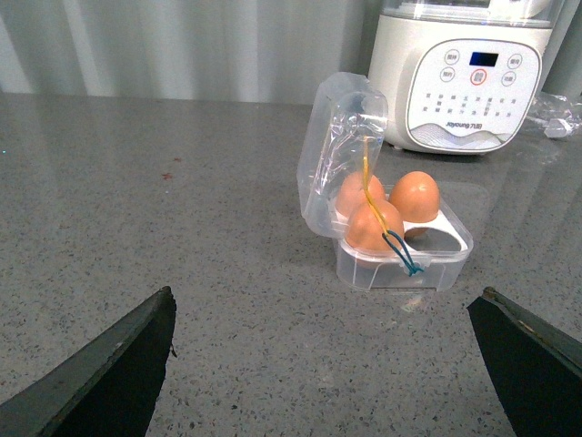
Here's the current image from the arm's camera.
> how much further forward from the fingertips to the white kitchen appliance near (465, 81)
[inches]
14.8 in
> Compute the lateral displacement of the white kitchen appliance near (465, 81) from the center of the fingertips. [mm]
198 mm right
